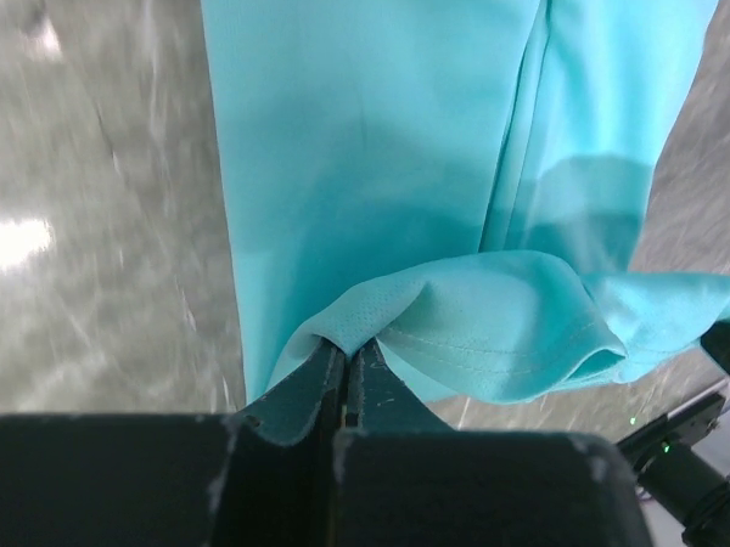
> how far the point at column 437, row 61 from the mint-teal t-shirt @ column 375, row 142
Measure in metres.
As the crow flies, the point at column 437, row 61 to the mint-teal t-shirt @ column 375, row 142 is 0.037 metres.
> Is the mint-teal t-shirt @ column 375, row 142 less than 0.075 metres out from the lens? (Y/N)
N.
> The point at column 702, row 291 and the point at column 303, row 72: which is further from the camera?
In this photo, of the point at column 702, row 291 and the point at column 303, row 72, the more distant one is the point at column 702, row 291.
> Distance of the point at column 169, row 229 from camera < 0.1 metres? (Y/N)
N.
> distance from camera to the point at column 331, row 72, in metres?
The image puts the point at column 331, row 72 at a depth of 0.162 metres.
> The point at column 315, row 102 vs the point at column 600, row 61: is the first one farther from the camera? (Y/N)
N.
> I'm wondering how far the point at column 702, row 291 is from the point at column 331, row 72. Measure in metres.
distance from the point at column 331, row 72 to the point at column 702, row 291 is roughly 0.164 metres
